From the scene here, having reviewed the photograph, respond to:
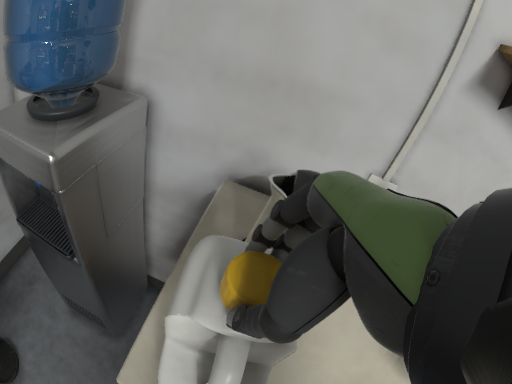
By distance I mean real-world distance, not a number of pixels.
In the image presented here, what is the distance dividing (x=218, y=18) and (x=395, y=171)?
53.5 centimetres

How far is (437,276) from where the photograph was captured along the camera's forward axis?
0.043 meters

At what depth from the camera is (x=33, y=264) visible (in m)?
0.992

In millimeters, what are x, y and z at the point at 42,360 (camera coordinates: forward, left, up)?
(685, 942, -743)

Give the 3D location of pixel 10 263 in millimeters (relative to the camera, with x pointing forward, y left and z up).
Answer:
(896, 1307, -381)

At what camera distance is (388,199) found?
0.077 meters

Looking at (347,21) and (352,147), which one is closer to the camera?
(347,21)

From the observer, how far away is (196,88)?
1.863 feet

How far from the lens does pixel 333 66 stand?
1.558 feet

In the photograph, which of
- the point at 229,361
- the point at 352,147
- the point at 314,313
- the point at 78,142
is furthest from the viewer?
the point at 352,147

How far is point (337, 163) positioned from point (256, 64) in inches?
11.73

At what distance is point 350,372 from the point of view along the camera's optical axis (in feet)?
1.200

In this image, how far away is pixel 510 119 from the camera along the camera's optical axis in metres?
0.401

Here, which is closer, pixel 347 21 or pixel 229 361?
pixel 229 361

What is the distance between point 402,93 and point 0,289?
5.961ft

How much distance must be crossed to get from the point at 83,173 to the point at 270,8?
50.3 centimetres

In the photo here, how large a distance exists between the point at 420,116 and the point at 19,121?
86.5 cm

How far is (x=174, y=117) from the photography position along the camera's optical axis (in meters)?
0.625

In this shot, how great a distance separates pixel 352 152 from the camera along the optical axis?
57.6 centimetres

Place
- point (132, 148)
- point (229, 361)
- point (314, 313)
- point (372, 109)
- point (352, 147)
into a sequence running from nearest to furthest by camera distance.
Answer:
1. point (314, 313)
2. point (229, 361)
3. point (372, 109)
4. point (352, 147)
5. point (132, 148)

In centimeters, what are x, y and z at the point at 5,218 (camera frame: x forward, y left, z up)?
(83.3, 121.9, -12.9)

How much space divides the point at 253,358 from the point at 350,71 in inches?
20.62

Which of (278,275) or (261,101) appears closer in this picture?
(278,275)
